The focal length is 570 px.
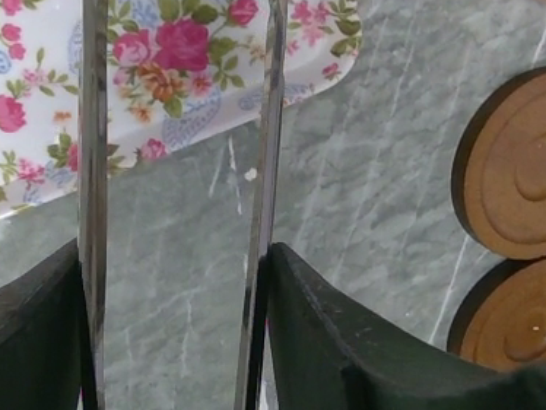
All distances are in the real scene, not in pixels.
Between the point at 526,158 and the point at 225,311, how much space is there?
184 millimetres

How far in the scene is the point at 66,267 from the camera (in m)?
0.116

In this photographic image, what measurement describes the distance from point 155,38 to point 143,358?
16.1 centimetres

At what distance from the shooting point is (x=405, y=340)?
0.288 feet

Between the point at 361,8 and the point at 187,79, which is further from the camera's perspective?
the point at 361,8

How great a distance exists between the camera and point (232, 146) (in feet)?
0.887

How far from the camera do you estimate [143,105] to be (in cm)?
24.5

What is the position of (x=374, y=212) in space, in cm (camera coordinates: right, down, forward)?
(5.3, 0.4, 31.3)

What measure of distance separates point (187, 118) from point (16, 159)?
0.076m

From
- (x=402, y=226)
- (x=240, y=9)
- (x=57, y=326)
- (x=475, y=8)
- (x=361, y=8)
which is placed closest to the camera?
(x=57, y=326)

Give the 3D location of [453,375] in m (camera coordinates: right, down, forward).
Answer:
(0.021, 0.020, 0.071)

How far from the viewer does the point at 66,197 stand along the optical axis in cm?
24.8

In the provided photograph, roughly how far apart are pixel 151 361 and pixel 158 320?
0.024 meters

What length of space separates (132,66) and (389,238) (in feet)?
0.552

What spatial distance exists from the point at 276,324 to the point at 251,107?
143mm

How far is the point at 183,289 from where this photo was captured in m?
0.287

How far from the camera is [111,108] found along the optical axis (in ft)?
0.787

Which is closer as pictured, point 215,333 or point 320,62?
point 320,62

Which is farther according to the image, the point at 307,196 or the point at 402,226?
the point at 402,226

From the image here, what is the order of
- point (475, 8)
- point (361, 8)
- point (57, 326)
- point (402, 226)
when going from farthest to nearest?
point (402, 226) > point (475, 8) > point (361, 8) > point (57, 326)

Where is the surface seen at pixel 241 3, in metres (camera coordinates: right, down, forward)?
(-0.014, -0.087, 0.245)

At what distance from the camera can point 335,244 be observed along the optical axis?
12.26 inches

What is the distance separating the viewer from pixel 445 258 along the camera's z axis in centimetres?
34.2
